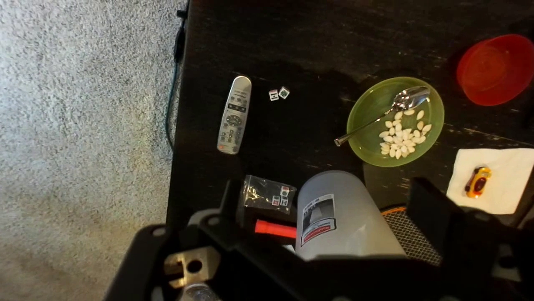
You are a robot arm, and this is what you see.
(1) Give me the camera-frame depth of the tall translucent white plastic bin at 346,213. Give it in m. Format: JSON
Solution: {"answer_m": 0.486}
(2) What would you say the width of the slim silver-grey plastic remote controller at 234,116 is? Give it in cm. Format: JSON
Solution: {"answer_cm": 4.8}
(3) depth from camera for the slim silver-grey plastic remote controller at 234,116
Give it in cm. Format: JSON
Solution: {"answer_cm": 59.4}
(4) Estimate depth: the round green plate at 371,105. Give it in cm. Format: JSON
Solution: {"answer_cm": 60.0}
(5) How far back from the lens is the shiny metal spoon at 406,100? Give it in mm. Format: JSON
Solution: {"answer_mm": 580}
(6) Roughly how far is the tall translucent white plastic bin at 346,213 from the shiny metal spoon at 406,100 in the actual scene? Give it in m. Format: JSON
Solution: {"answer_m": 0.256}
